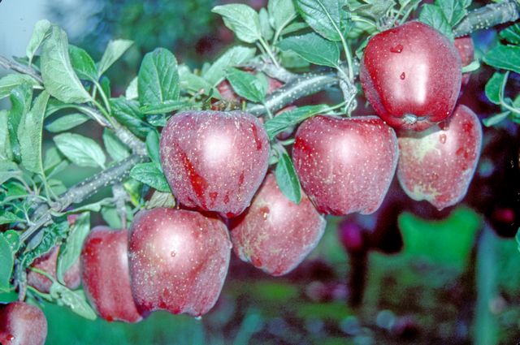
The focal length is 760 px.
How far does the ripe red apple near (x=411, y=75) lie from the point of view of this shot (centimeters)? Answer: Somewhere near 55.0 cm.
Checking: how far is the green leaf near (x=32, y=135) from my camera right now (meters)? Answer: I'd estimate 0.579 m.
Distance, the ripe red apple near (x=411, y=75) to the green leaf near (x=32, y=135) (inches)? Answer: About 11.3 in.
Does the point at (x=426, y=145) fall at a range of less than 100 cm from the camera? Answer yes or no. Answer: yes
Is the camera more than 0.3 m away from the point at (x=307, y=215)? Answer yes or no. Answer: yes
